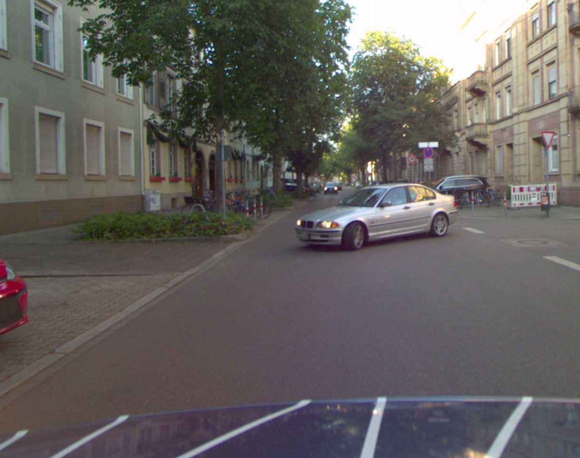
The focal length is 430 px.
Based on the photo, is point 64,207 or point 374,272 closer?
point 374,272

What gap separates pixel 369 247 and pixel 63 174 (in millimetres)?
11723

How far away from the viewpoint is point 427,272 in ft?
23.6

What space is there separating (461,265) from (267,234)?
26.4ft

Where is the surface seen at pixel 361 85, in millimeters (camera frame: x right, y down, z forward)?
(6421, -12397, 35967)

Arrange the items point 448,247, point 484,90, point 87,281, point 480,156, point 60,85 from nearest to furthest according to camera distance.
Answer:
point 87,281
point 448,247
point 60,85
point 484,90
point 480,156

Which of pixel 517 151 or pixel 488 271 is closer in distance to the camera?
pixel 488 271

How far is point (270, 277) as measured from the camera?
26.0 feet

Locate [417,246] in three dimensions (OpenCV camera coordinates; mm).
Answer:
(3138, 434, 10065)

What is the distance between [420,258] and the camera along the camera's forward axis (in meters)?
8.57

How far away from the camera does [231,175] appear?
3926 cm

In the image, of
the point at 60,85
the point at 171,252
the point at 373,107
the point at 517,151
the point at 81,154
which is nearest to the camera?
the point at 171,252

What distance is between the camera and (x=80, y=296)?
7666 millimetres

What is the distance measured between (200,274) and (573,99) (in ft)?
56.2

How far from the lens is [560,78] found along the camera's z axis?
17.0 metres

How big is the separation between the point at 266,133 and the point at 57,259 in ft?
52.3

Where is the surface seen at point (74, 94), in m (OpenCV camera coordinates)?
(-7.31, -4.84, 16.91)

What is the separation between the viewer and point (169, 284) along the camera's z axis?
809 centimetres

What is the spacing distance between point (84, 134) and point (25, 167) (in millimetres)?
3393

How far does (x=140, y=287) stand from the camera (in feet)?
26.1

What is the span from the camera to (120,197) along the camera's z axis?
66.3 feet

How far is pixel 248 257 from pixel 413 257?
3753mm

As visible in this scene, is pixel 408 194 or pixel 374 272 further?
pixel 408 194
